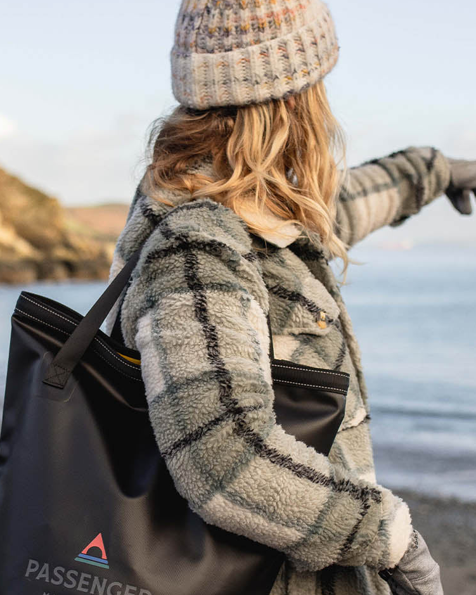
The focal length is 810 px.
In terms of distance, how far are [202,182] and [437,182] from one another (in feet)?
3.15

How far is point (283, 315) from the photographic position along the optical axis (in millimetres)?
1458

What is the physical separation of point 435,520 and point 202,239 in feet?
21.5

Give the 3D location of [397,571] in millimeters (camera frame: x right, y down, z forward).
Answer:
(272, 466, 1358)

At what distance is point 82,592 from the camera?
4.06ft

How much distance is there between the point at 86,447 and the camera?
1.29m

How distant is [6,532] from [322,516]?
52 cm

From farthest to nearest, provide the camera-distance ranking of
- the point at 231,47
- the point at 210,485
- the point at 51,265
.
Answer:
the point at 51,265 → the point at 231,47 → the point at 210,485

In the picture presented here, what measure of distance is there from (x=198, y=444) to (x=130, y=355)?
23 centimetres

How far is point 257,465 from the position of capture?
1.22 metres

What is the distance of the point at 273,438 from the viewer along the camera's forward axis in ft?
4.04

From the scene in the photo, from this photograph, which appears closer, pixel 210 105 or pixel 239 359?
pixel 239 359

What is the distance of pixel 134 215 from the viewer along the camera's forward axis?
1.51 metres

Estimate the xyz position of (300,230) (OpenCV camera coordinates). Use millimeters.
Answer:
(117, -124, 1524)

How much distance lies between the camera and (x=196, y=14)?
156 cm

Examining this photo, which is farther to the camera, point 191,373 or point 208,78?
point 208,78

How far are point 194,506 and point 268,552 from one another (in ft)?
0.52

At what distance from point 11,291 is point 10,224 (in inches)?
420

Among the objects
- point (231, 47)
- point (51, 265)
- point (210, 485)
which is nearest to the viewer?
point (210, 485)

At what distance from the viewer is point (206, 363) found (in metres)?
1.24

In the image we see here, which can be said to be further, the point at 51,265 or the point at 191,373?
the point at 51,265

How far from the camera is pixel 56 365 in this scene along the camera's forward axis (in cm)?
131

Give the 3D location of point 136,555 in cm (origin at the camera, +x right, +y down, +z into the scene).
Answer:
(-16, 40, 124)
